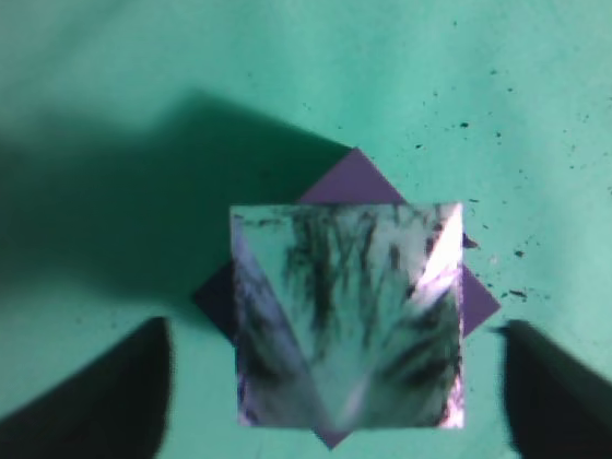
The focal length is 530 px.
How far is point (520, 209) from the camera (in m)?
0.21
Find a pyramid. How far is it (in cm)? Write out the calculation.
Pixel: (346, 315)
Opposite edges: (346, 205), (352, 432)
Span in the image = √((352 - 346)² + (432 - 205)²) = 227 px
Actual span ≈ 4.9 cm
Distance from the camera = focal length × actual span / span in the image = 530 × 4.9 / 227 = 11.4 cm
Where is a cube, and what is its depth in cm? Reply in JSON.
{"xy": [353, 179], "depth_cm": 15.8}
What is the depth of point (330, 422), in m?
0.12
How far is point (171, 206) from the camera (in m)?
0.21
